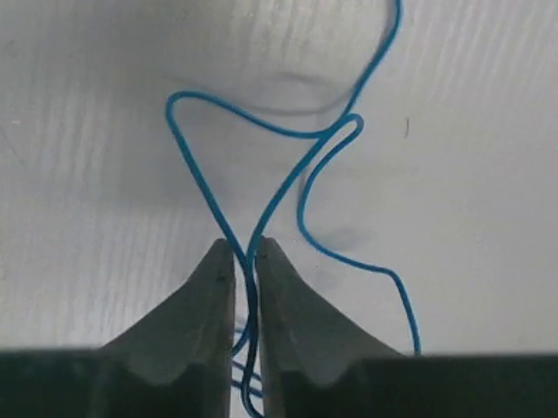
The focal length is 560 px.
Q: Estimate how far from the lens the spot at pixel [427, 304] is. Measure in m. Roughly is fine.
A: Looks like 0.21 m.
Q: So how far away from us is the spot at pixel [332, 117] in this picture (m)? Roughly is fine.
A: Maybe 0.17 m.
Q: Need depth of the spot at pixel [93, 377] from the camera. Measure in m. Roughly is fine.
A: I'd estimate 0.03 m.
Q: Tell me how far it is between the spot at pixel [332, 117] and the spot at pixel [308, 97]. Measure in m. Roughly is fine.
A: Straight line: 0.01 m.
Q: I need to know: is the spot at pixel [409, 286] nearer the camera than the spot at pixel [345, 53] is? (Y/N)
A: N
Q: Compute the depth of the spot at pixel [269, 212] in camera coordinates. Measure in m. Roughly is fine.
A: I'd estimate 0.17 m.
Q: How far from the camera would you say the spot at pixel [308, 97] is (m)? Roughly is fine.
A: 0.16 m, roughly.
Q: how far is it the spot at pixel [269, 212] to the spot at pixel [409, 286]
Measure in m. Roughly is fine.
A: About 0.06 m.
